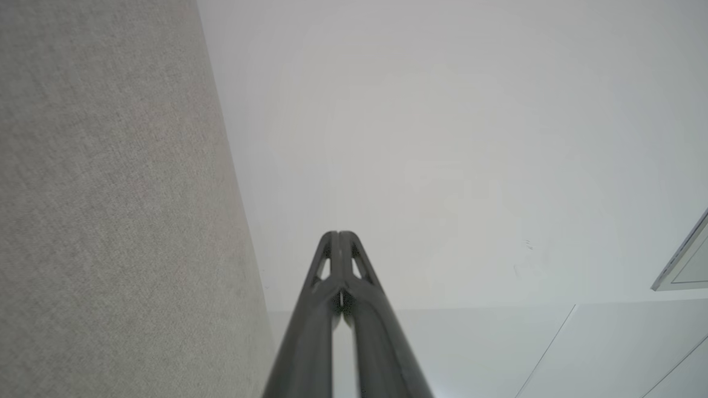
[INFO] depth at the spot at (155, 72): 22.2 centimetres
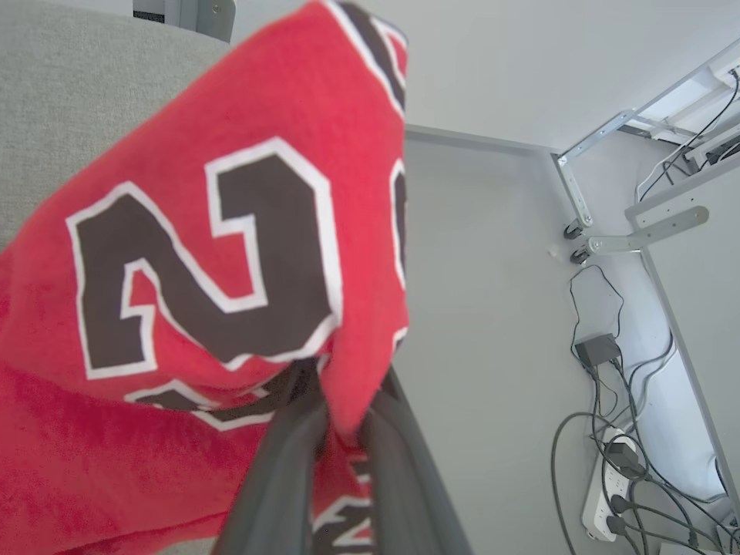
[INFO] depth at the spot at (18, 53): 22.7 centimetres
